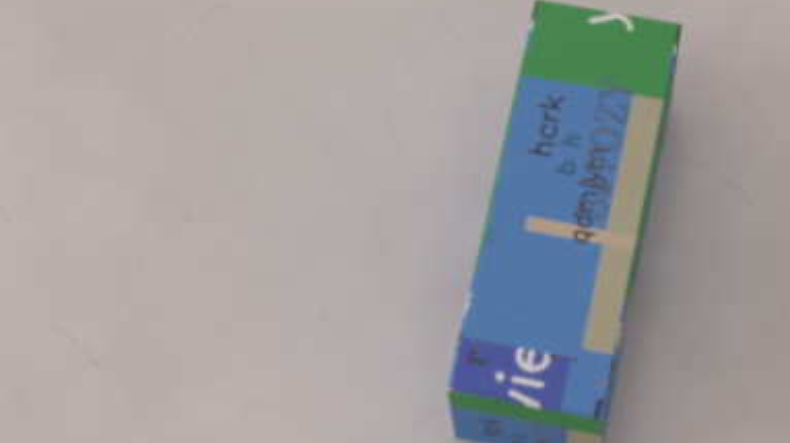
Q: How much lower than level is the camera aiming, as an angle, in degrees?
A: about 68 deg
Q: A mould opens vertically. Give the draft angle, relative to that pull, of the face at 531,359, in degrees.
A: about 90 deg
